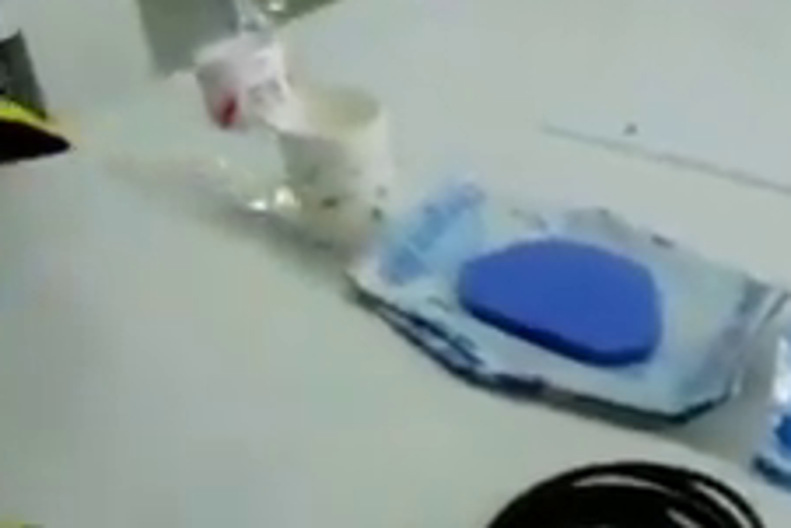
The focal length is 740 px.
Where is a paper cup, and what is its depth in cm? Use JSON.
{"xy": [334, 138], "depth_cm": 39.7}
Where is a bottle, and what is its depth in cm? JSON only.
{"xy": [243, 64], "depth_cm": 44.1}
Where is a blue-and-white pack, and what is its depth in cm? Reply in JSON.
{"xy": [561, 277], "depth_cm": 37.9}
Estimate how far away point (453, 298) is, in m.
0.39
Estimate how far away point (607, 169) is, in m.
0.49
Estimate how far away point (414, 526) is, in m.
0.28
